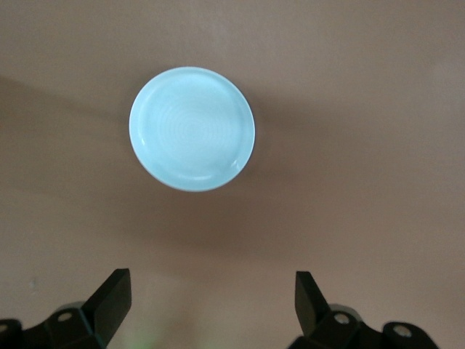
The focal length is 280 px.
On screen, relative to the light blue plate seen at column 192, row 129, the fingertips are lower.
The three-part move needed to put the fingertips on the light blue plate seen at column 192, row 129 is 51 millimetres left, 99 millimetres up and 279 millimetres forward.
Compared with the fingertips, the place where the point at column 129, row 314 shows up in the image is lower.
